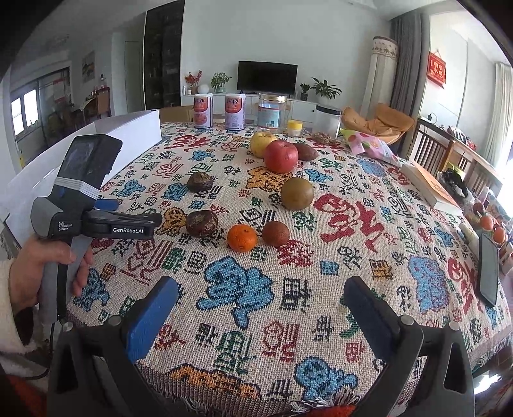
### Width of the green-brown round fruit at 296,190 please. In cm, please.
4.7 cm

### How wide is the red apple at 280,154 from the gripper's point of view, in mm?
65 mm

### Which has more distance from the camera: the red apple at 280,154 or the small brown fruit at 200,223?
The red apple

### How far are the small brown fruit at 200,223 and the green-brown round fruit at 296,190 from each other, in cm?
13.6 cm

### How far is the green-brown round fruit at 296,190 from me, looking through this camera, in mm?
268 mm

